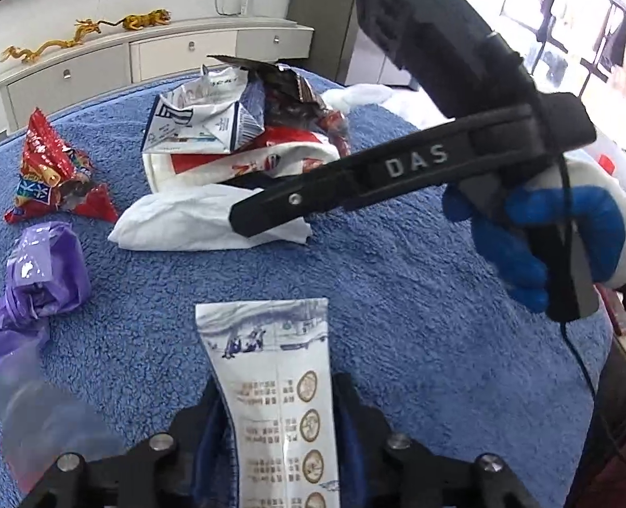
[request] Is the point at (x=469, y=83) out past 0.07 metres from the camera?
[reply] Yes
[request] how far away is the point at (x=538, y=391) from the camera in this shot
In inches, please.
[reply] 6.3 inches
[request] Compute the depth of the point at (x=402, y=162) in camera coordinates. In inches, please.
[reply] 4.0 inches
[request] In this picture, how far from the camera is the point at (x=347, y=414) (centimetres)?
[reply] 9.0 centimetres
